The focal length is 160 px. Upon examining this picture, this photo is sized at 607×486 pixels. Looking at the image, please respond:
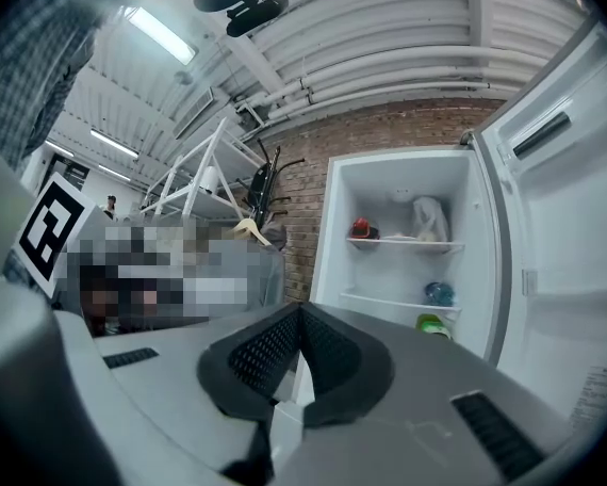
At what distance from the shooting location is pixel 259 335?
0.240 ft

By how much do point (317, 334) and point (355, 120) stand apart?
1640 millimetres

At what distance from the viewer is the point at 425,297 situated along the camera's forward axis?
0.62 metres

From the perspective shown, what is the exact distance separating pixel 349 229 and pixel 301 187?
83.1cm

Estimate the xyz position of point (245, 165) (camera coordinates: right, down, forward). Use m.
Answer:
(-0.534, -0.703, 1.315)

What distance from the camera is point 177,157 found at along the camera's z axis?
2.83 m

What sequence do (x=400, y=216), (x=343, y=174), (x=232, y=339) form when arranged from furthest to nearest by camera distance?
(x=400, y=216) → (x=343, y=174) → (x=232, y=339)

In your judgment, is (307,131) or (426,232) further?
(307,131)

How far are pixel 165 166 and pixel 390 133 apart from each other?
4.88m

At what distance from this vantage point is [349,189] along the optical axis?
0.61 metres

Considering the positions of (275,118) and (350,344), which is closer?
(350,344)

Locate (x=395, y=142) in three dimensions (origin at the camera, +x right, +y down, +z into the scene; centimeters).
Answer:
(69.3, -73.6, 96.3)

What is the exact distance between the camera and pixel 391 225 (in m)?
0.75

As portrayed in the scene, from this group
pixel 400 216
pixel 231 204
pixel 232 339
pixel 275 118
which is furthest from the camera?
pixel 275 118

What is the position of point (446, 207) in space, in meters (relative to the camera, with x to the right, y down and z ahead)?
(0.592, -0.135, 0.522)

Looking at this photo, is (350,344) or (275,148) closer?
(350,344)

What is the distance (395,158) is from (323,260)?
1.248ft

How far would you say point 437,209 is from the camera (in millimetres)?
506

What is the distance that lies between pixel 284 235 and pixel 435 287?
2.263 feet

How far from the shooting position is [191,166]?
137.5cm

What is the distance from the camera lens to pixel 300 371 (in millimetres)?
416

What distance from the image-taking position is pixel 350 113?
1.21 meters

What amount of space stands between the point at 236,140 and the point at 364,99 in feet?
3.97
